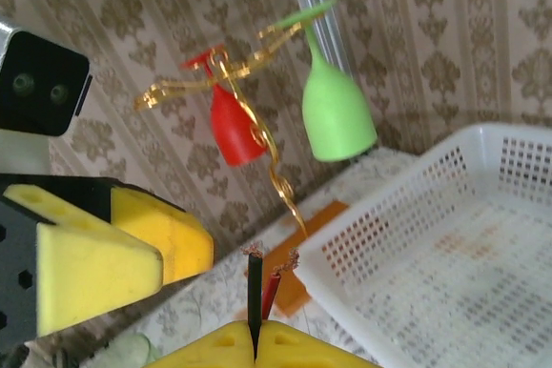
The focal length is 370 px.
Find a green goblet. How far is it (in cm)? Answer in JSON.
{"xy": [338, 124], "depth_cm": 43.7}
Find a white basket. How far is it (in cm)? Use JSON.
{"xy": [434, 268], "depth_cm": 47.8}
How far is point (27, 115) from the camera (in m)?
0.161
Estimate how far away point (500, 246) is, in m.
0.464
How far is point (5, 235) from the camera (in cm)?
11.9
